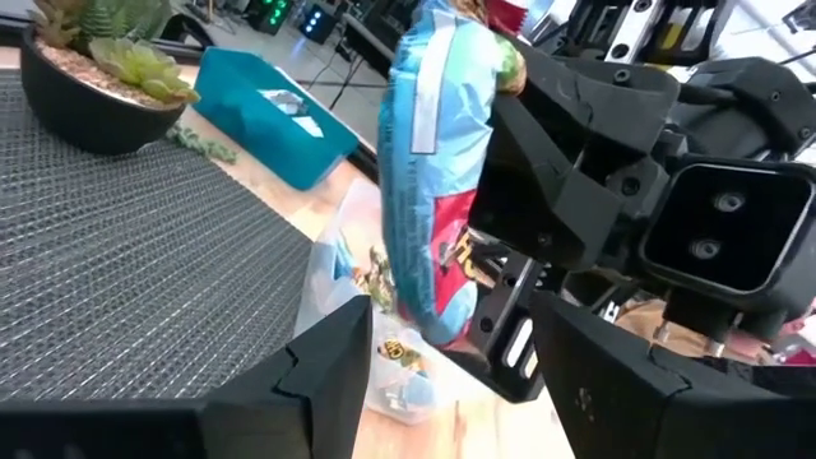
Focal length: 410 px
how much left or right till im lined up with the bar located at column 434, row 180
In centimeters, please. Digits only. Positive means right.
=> -0.5
